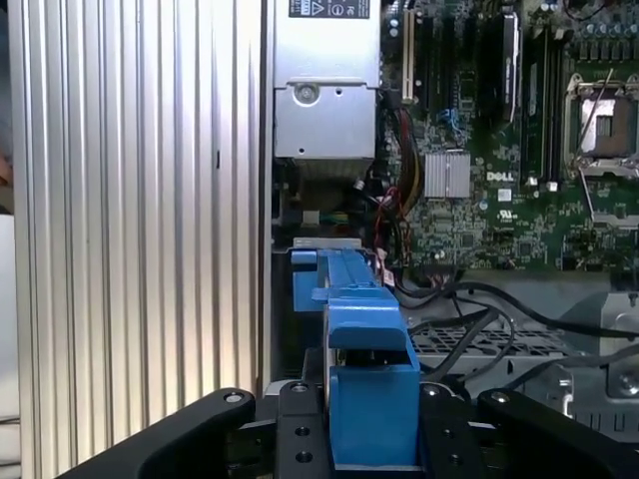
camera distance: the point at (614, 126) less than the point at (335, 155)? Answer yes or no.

No

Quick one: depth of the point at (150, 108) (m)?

0.408

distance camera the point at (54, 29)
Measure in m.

0.407

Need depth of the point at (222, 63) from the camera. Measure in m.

0.409

